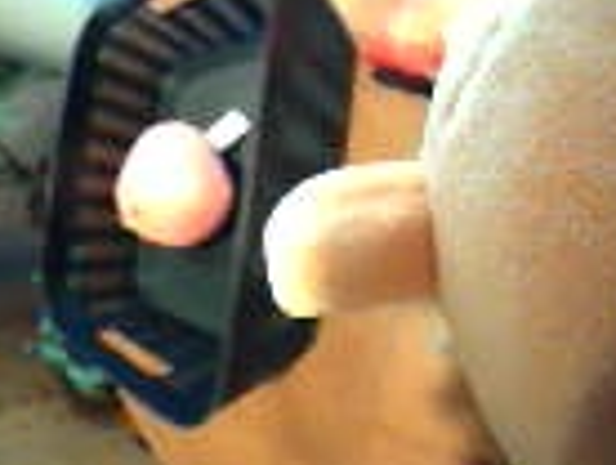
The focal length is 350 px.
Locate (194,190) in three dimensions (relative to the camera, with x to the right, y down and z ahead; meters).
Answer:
(-0.104, -0.040, 0.312)

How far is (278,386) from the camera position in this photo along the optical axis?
13.43 inches

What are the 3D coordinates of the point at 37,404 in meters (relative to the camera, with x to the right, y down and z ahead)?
(-0.880, 0.641, 0.876)

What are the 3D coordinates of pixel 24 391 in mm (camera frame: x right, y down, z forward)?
(-979, 625, 907)

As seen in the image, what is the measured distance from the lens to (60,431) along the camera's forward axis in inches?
31.91

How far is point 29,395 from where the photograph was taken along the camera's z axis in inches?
35.22

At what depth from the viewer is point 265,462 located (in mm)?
334

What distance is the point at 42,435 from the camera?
757 mm

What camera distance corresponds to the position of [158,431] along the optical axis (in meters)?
0.42

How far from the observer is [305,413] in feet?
1.05

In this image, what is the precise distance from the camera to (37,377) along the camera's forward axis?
3.311 feet

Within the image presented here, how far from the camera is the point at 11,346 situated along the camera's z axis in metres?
1.12
